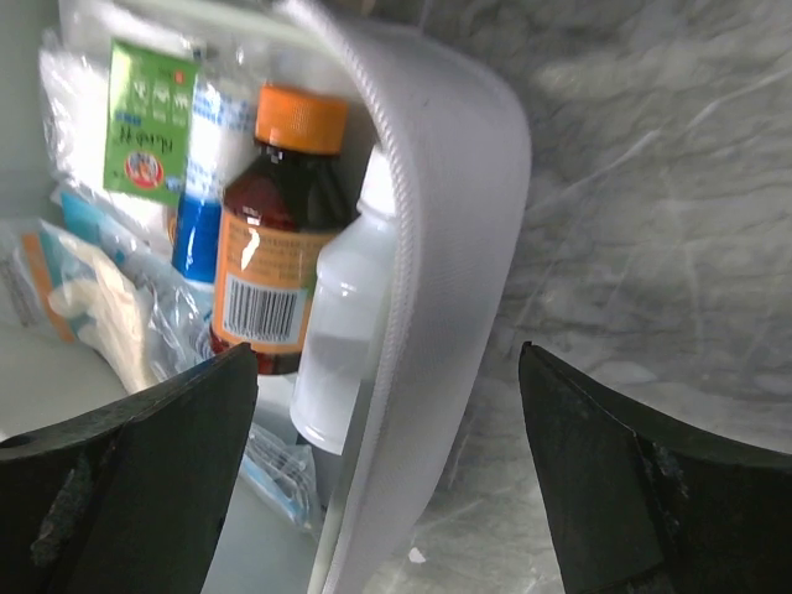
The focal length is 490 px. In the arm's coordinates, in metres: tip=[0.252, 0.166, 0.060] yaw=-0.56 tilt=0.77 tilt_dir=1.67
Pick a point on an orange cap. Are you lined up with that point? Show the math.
Orange cap: at (298, 120)
Where the gripper would land if lowered vertically: (455, 312)
Offset right in the picture ≈ -0.034 m
Offset up in the picture ≈ 0.069 m
Picture right, in the arm's axes = (cos(yaw), sin(yaw)) = (cos(-0.56), sin(-0.56)) = (0.847, -0.531)
Picture up, in the arm's axes = (-sin(yaw), cos(yaw)) = (0.531, 0.847)
Move = offset right × picture right + offset up × picture up = -0.034 × (0.847, -0.531) + 0.069 × (0.531, 0.847) = (0.008, 0.076) m
New position = tip + move = (0.252, 0.166) + (0.008, 0.076) = (0.260, 0.242) m
Length of the move = √(0.008² + 0.076²) = 0.076 m
Lined up (within 0.02 m)? 0.076 ≥ 0.02, so no
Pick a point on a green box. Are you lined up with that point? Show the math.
Green box: at (152, 86)
Where the gripper would land if lowered vertically: (455, 312)
Offset right in the picture ≈ -0.108 m
Offset up in the picture ≈ 0.084 m
Picture right, in the arm's axes = (cos(yaw), sin(yaw)) = (cos(-0.56), sin(-0.56)) = (0.847, -0.531)
Picture up, in the arm's axes = (-sin(yaw), cos(yaw)) = (0.531, 0.847)
Move = offset right × picture right + offset up × picture up = -0.108 × (0.847, -0.531) + 0.084 × (0.531, 0.847) = (-0.047, 0.128) m
New position = tip + move = (0.252, 0.166) + (-0.047, 0.128) = (0.205, 0.294) m
Length of the move = √((-0.047)² + 0.128²) = 0.136 m
Lined up (within 0.02 m)? 0.136 ≥ 0.02, so no
